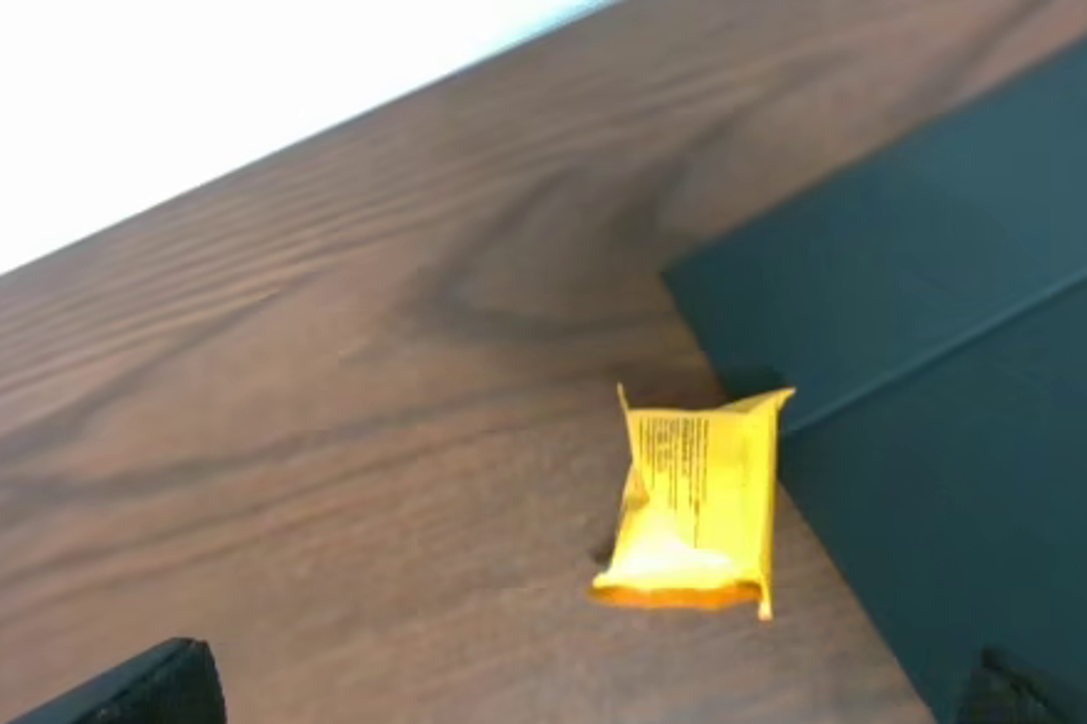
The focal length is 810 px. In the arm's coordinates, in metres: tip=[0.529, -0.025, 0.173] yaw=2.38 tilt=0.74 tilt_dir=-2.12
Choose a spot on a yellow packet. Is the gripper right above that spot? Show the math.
Yellow packet: pixel (692, 539)
Where the gripper would land: (681, 644)
Error right in the picture: about 0.006 m
Error up in the picture: about 0.031 m
Picture right, in the arm's axes = (cos(yaw), sin(yaw)) = (cos(2.38), sin(2.38)) = (-0.724, 0.690)
Picture up, in the arm's axes = (-sin(yaw), cos(yaw)) = (-0.690, -0.724)
Move = error right * picture right + error up * picture up = 0.006 * (-0.724, 0.690) + 0.031 * (-0.690, -0.724) = (-0.026, -0.018) m
New position = tip + move = (0.529, -0.025) + (-0.026, -0.018) = (0.503, -0.043) m
Distance to move = sqrt((-0.026)^2 + (-0.018)^2) = 0.032 m
Lined up (within 0.02 m)? 0.032 >= 0.02, so no
